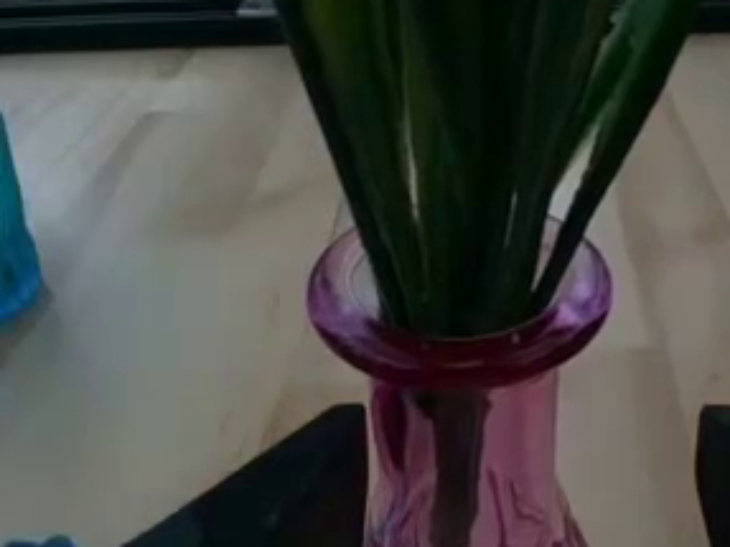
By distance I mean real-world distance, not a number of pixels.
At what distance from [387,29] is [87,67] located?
1.894 feet

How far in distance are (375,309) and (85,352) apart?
0.848 feet

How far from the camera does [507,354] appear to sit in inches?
3.66

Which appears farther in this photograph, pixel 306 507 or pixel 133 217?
pixel 133 217

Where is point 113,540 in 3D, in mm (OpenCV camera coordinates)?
(-75, 80, 254)

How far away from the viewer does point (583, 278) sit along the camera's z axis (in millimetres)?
99

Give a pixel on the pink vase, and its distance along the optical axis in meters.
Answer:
[464,527], 0.108 meters

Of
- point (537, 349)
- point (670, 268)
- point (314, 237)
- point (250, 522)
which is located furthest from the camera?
point (314, 237)

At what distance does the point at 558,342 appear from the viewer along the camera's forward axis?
94 mm

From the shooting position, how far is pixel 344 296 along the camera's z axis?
4.09 inches

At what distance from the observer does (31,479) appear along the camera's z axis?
280mm

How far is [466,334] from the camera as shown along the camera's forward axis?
3.76 inches

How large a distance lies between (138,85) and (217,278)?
255 millimetres

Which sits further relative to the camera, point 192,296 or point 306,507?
point 192,296

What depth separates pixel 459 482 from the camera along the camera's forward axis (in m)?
0.10

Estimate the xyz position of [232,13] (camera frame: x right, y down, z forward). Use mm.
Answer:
(-94, -189, 625)

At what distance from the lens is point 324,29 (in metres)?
0.08
